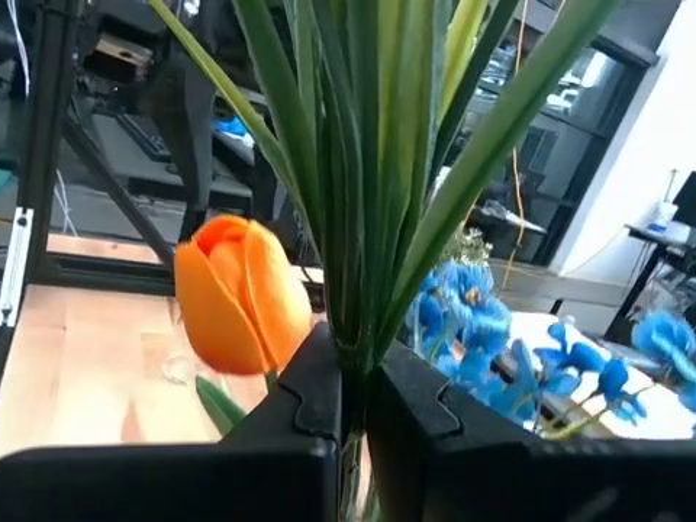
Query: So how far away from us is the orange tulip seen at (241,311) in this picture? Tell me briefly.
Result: About 11.8 centimeters.
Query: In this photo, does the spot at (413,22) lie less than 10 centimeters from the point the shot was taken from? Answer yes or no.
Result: yes
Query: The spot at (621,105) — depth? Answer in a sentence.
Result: That's 488.5 centimeters.
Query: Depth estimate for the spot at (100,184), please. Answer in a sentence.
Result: The depth is 59.4 centimeters.
